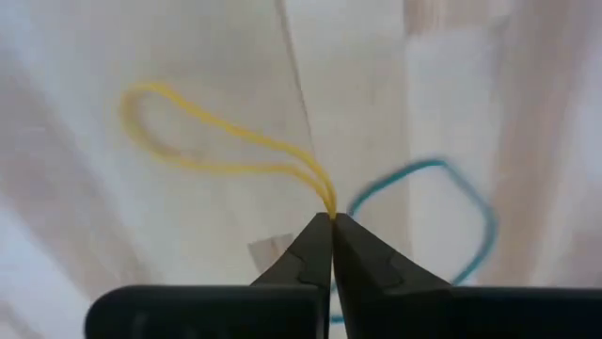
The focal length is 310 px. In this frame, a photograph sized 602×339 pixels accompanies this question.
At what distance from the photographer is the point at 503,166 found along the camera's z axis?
156 mm

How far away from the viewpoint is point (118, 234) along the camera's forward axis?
0.147 metres

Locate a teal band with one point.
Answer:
(470,221)

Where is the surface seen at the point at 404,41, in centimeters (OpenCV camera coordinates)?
(4.1, -5.1, 12.0)

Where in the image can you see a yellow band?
(203, 146)

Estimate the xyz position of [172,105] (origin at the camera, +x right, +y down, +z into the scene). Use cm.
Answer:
(-5.1, -2.6, 12.0)

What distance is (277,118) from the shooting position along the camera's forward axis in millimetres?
128

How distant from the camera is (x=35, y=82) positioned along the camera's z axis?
0.110 meters

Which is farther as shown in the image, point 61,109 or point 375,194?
point 375,194

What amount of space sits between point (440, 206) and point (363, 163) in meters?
0.055

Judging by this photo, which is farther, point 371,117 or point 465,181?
point 465,181

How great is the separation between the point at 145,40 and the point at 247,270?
0.399 ft

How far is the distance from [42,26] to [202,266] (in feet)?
0.401

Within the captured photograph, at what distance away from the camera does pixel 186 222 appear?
0.148 m

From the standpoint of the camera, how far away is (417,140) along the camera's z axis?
0.142 metres

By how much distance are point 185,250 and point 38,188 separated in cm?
6.9

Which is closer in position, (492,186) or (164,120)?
(164,120)

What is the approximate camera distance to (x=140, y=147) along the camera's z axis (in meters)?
0.127

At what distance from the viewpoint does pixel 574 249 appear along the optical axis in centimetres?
19.5
